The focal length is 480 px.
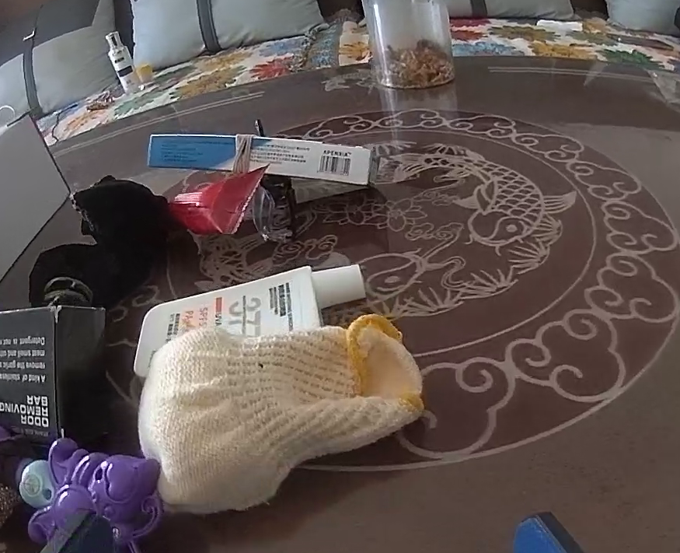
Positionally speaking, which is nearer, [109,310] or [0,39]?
[109,310]

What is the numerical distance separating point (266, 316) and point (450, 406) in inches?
3.41

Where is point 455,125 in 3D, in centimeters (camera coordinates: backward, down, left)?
(-37.0, -12.5, -9.3)

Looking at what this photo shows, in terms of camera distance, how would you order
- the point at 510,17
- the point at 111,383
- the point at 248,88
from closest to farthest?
the point at 111,383 < the point at 248,88 < the point at 510,17

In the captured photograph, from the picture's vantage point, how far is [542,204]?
0.876ft

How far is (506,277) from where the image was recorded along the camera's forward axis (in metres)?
0.224

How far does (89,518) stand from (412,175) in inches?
10.83

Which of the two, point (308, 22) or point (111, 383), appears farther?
point (308, 22)

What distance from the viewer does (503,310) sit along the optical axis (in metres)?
0.207

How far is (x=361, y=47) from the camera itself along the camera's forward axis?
36.36 inches

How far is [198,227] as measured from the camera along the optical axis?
0.817ft

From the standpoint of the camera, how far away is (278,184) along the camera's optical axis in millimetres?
294

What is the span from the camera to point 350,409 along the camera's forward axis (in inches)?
5.87

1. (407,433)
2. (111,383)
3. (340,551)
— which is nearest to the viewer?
(340,551)

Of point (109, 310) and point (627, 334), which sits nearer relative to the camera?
point (627, 334)

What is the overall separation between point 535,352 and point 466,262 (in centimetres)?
6.5

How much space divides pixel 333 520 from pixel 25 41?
172.1 centimetres

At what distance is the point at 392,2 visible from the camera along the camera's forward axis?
1.340 feet

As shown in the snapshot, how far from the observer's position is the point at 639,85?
43.6 cm

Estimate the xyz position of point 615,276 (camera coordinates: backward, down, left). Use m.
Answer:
(-0.213, -0.006, -0.138)

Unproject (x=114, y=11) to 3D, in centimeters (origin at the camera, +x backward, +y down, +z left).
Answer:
(-124.9, -89.6, 68.3)

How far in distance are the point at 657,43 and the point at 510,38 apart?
0.435 metres

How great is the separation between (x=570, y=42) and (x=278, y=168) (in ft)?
2.963
